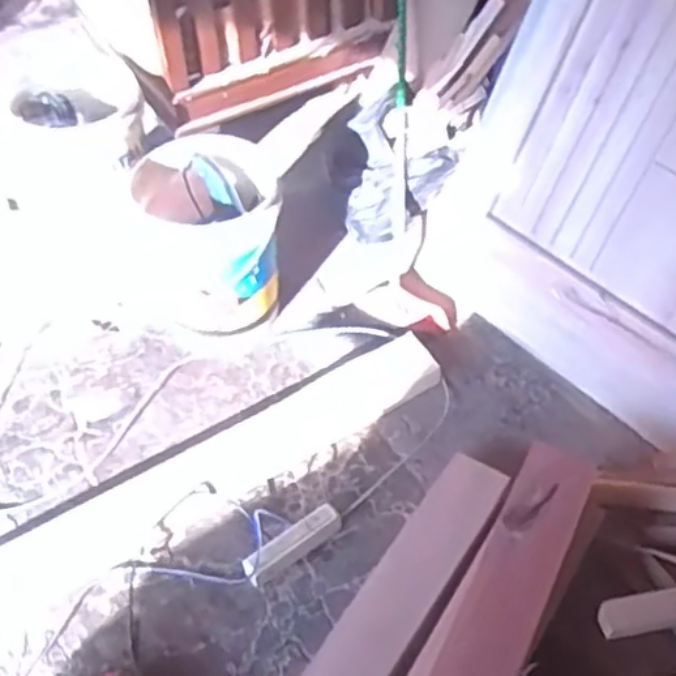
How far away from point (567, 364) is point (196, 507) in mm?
853

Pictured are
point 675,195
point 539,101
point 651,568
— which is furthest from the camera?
point 539,101

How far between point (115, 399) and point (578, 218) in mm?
1061

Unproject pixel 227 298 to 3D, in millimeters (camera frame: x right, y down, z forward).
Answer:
(-238, -84, 1705)

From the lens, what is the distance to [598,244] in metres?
1.647

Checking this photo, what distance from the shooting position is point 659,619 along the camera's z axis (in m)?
1.228

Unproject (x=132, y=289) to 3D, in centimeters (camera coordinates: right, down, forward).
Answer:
(-47.1, -11.1, 181.5)

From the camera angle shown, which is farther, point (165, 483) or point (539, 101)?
point (539, 101)

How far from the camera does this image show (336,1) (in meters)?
2.047

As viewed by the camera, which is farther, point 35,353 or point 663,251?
point 35,353

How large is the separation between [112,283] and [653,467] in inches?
48.73

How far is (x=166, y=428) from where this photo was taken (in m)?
1.678

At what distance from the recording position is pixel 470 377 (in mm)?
1768

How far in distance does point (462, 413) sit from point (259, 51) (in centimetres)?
105.5

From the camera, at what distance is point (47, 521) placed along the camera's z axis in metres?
1.465

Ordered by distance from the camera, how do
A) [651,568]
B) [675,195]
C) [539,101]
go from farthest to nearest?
[539,101], [675,195], [651,568]

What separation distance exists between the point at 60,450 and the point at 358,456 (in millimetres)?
619

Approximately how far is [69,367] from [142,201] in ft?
1.342

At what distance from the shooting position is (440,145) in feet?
6.477

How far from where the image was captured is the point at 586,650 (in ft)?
4.504

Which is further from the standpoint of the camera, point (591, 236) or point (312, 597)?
point (591, 236)

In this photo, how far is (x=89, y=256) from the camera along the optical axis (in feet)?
6.241

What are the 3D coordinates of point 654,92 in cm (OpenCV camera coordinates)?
(59.9, -46.4, 153.0)
